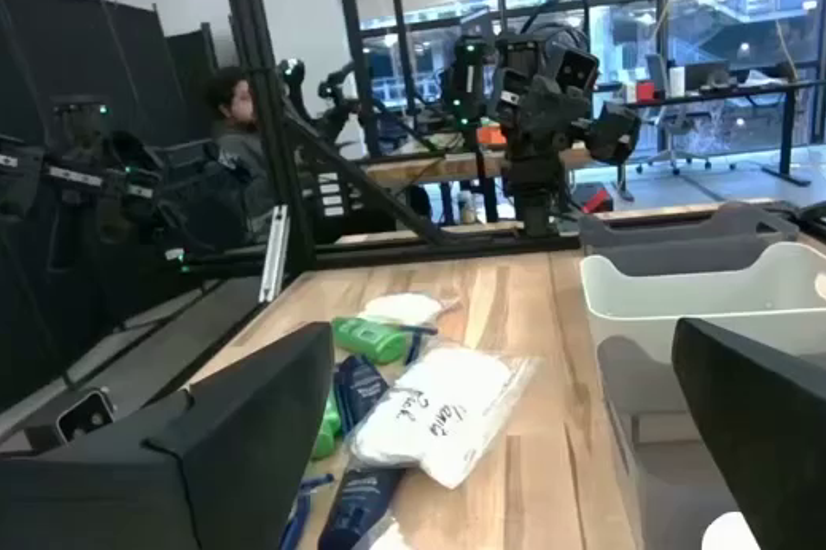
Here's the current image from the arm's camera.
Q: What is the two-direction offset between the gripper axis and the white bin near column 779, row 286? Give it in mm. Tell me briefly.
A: It's 268 millimetres right and 127 millimetres down.
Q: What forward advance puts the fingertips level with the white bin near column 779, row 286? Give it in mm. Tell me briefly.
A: About 329 millimetres, forward only.
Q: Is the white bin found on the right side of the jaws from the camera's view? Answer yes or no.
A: Yes.
